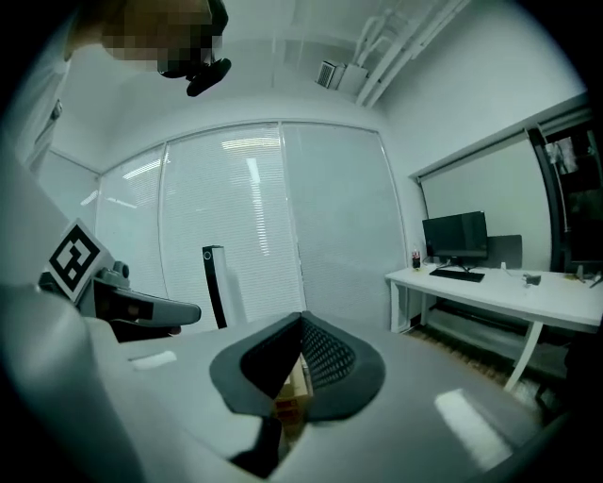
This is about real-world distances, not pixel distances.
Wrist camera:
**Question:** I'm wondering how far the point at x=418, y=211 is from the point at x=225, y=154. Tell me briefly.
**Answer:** Somewhere around 215.9 cm.

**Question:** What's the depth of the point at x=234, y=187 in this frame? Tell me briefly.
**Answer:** Around 107.4 cm.

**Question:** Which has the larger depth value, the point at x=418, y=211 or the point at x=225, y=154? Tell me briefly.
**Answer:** I'd go with the point at x=418, y=211.

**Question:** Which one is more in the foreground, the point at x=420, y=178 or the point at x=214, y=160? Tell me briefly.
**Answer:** The point at x=214, y=160 is closer.

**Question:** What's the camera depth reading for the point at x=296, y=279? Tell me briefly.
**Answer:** I'd say 114.3 cm.

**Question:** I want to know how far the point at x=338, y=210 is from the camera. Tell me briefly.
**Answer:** Roughly 123.7 cm from the viewpoint.

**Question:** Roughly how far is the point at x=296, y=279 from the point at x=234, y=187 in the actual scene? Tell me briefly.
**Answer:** My estimate is 92.4 cm.

